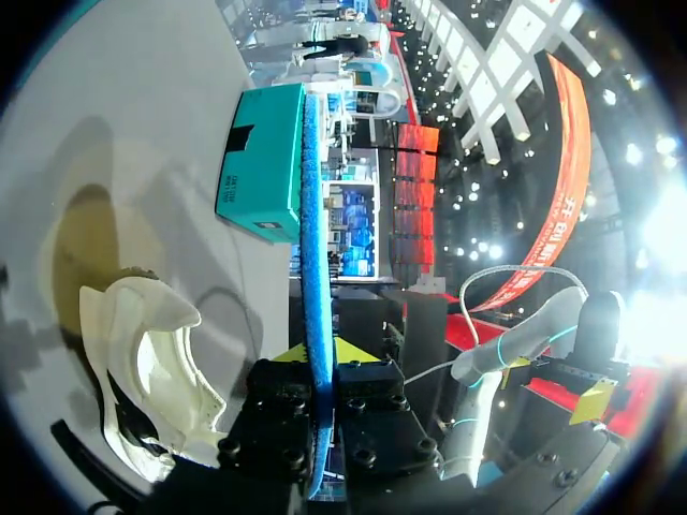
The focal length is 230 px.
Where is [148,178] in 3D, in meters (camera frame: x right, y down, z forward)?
(-0.224, -0.093, 0.190)

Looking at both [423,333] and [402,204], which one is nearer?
[423,333]

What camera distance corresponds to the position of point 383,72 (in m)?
4.61

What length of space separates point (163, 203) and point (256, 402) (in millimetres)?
281

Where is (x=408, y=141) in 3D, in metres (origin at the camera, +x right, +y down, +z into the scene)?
(2.129, -3.408, 5.836)

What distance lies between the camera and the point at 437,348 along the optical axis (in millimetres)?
2622

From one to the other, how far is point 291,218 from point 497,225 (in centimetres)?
548.9

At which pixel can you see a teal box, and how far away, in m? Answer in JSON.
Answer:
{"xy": [263, 161], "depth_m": 0.363}

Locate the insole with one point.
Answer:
[312, 215]

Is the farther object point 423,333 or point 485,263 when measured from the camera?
point 485,263

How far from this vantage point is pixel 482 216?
4.79 m

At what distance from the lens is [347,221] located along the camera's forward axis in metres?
6.16

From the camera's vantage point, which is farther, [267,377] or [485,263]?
[485,263]

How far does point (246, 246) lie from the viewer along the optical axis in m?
0.52

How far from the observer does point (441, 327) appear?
259.2cm

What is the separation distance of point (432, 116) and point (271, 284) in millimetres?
7356

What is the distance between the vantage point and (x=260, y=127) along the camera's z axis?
37.0 centimetres

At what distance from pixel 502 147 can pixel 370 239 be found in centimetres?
434.5

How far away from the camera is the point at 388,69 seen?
14.946 ft

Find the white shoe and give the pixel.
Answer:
(150, 376)
